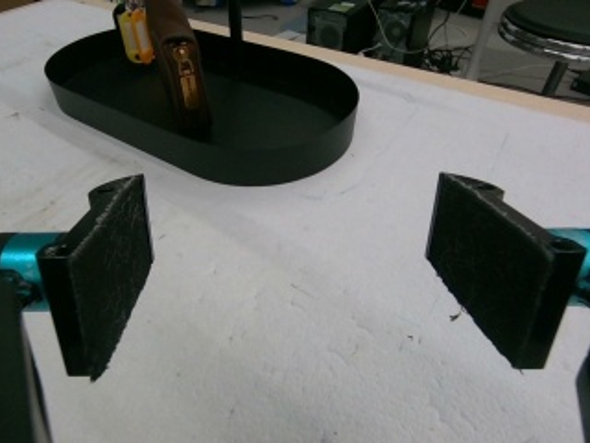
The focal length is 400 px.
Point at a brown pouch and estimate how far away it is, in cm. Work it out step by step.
Location: (177, 54)
Edges: (160, 70), (200, 60)
Size in pixels = √((200 - 160)² + (70 - 60)²) = 41 px
Actual size ≈ 2.8 cm
Distance = focal length · actual size / size in pixels = 400 · 2.8 / 41 = 27.3 cm
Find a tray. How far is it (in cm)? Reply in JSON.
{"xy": [283, 96], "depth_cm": 35.7}
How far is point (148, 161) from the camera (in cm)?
29.4
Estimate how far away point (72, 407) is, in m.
0.167
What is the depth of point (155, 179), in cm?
27.8
